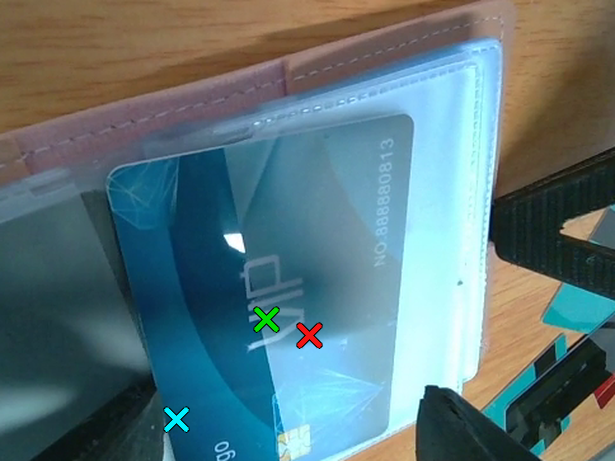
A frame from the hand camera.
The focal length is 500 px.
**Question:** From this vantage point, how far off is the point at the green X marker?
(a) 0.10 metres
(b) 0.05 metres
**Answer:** (a)

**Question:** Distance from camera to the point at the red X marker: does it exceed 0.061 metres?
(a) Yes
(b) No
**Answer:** (a)

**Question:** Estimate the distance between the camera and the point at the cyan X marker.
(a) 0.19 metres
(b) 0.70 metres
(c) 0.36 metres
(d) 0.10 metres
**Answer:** (d)

